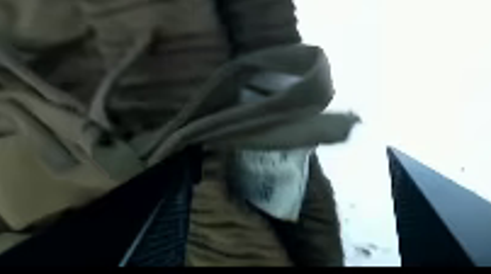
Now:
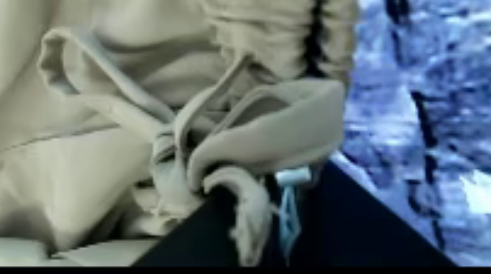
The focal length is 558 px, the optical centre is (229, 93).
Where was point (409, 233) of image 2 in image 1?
on the gripper
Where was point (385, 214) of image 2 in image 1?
on the gripper
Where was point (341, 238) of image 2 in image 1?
on the gripper
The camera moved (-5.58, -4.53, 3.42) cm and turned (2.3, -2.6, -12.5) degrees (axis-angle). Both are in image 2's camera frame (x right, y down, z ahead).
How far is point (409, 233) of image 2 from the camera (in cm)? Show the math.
Same point in image 1: it moves with the camera, so can't triangulate
Depth by eye ≈ 11.0 cm
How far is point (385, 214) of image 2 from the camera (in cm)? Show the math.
Same point in image 1: it moves with the camera, so can't triangulate
Depth by eye ≈ 11.9 cm
